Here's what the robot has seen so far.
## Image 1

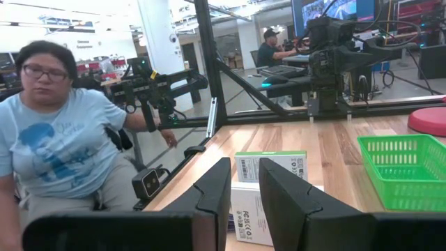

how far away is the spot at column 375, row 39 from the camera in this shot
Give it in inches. 20.6
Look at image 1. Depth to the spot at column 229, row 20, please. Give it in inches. 149.7
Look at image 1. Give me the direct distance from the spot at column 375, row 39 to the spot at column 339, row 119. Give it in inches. 9.9
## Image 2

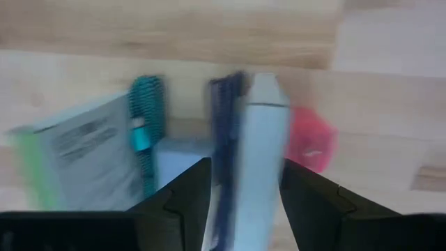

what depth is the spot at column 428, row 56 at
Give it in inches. 5.7
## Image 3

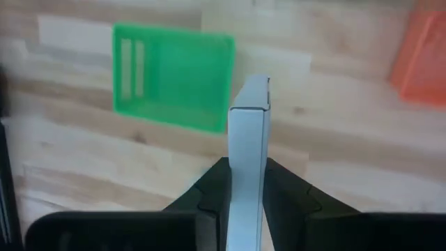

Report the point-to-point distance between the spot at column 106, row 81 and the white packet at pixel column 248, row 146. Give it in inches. 13.4
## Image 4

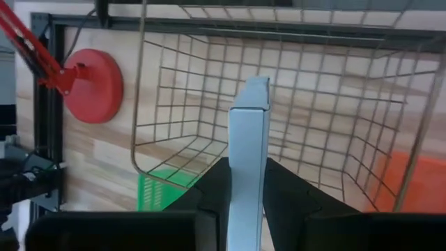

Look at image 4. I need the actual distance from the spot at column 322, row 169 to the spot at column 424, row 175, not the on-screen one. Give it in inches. 4.5
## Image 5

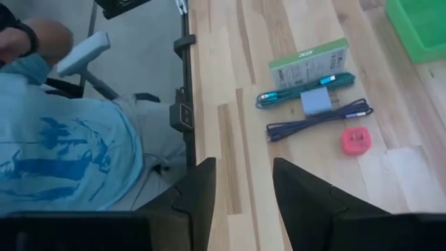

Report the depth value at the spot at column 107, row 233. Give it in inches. 1.4
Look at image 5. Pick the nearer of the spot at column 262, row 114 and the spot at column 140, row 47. spot at column 262, row 114
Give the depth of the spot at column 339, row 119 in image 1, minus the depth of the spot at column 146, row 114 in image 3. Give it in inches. 15.7
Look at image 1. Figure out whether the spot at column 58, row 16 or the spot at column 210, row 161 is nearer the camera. spot at column 210, row 161
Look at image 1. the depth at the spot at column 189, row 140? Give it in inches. 30.0
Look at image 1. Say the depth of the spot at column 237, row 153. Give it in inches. 15.3
